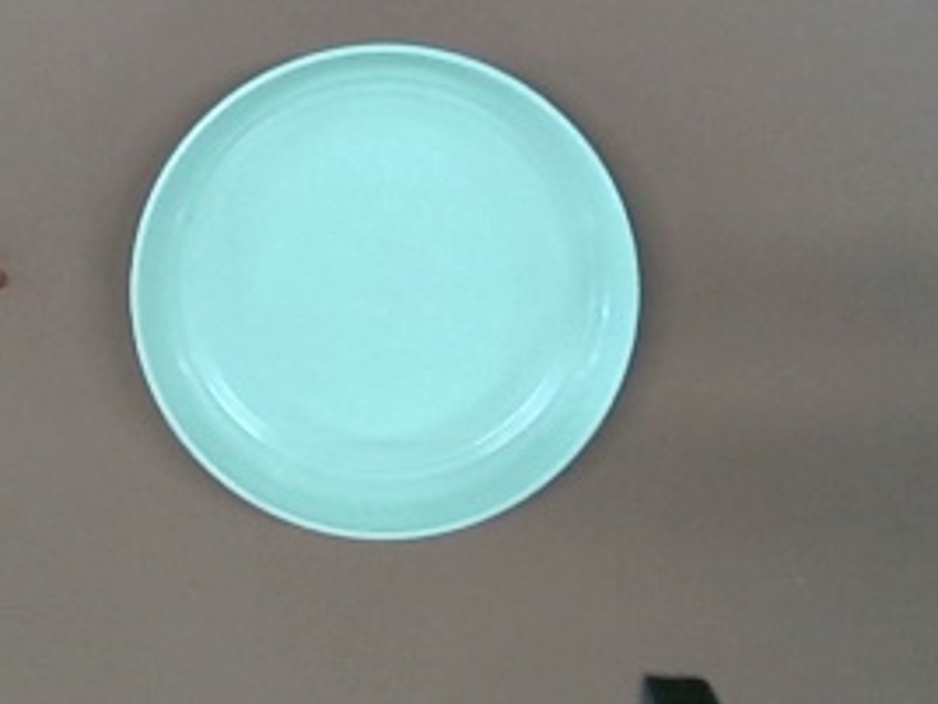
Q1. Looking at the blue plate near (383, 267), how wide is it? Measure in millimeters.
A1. Close to 197 millimeters.

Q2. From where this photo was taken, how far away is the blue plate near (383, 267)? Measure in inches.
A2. Approximately 21.6 inches.

